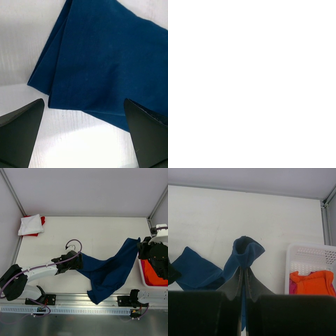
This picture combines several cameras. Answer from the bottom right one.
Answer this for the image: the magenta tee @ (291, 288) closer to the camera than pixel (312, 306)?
no
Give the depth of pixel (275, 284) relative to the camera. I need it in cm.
I'd say 56.0cm.
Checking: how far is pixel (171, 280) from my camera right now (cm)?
It's 44.6cm away.
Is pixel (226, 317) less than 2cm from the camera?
no
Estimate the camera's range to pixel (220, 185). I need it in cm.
79.1cm or so.
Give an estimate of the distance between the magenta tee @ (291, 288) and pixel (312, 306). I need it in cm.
45.4cm or so.
